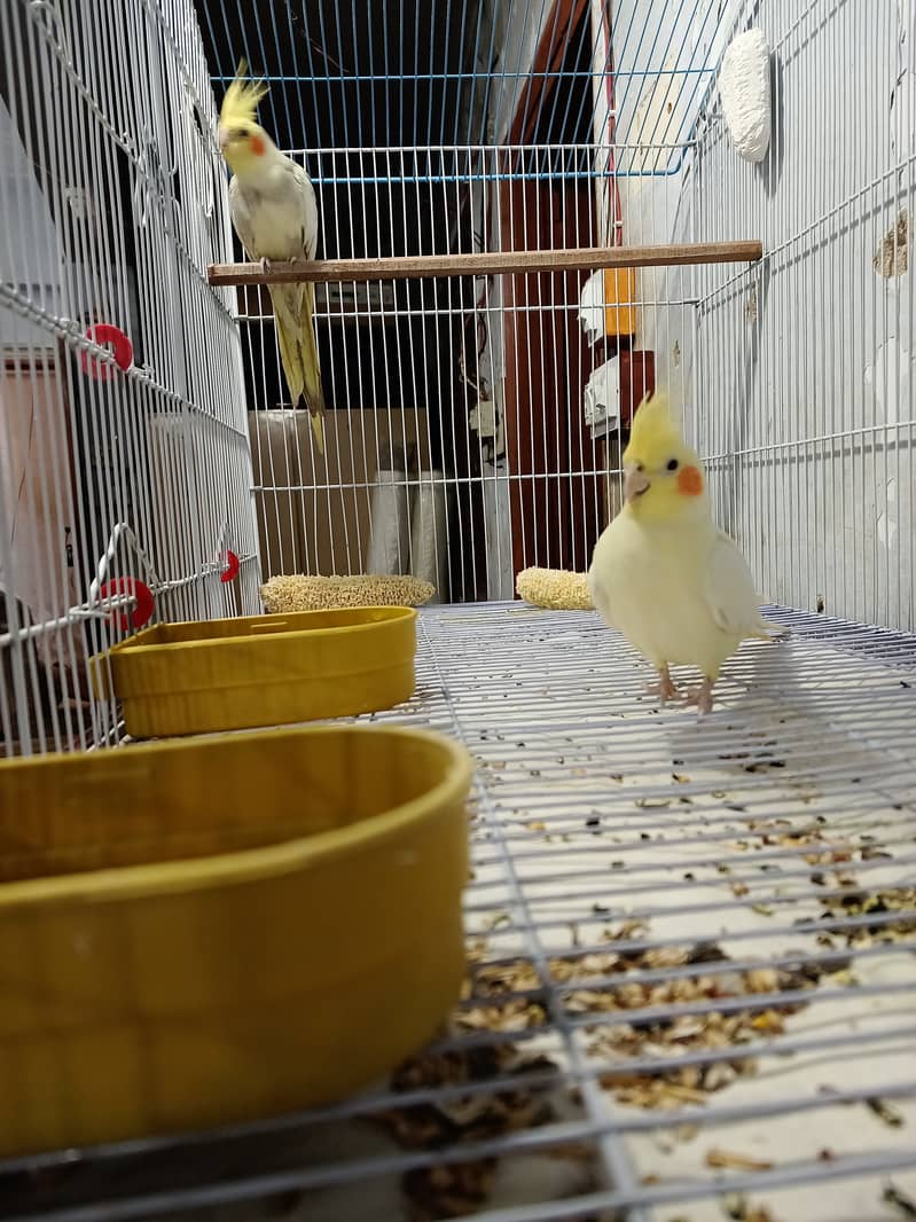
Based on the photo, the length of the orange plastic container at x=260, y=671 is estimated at 155 millimetres.
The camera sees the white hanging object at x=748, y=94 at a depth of 809 millimetres.
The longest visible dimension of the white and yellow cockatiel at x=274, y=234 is 305 millimetres.
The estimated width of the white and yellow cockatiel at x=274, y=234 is 58 millimetres.
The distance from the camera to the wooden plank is 854 millimetres.
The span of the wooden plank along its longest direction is 408 millimetres.
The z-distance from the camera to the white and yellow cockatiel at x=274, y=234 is 903 millimetres.
